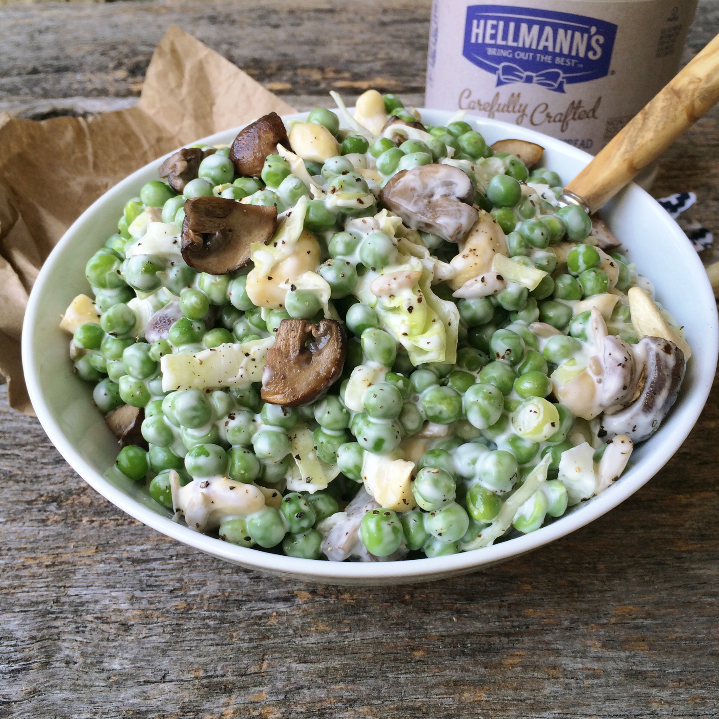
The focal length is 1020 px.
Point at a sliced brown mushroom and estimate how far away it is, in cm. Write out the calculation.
Location: (649, 390)
Opposite edges: (627, 435), (671, 341)
Size in pixels = sqrt((671 - 627)**2 + (435 - 341)**2) = 104 px
Actual size ~ 2.3 cm
Depth = focal length * actual size / size in pixels = 1020 * 2.3 / 104 = 22.6 cm
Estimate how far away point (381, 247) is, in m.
0.227
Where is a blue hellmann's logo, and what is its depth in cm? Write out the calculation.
Location: (537, 45)
Opposite edges: (465, 37), (610, 54)
Size in pixels = sqrt((610 - 465)**2 + (54 - 37)**2) = 146 px
Actual size ~ 4.3 cm
Depth = focal length * actual size / size in pixels = 1020 * 4.3 / 146 = 30.0 cm
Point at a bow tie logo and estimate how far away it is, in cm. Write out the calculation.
Location: (531, 78)
Opposite edges: (497, 72), (563, 82)
Size in pixels = sqrt((563 - 497)**2 + (82 - 72)**2) = 67 px
Actual size ~ 2.1 cm
Depth = focal length * actual size / size in pixels = 1020 * 2.1 / 67 = 32.0 cm
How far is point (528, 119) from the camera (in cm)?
32.4
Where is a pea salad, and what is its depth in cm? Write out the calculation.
Location: (371, 340)
Opposite edges: (65, 314), (681, 362)
Size in pixels = sqrt((681 - 65)**2 + (362 - 314)**2) = 618 px
Actual size ~ 14.3 cm
Depth = focal length * actual size / size in pixels = 1020 * 14.3 / 618 = 23.6 cm
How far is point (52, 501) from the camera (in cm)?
26.8
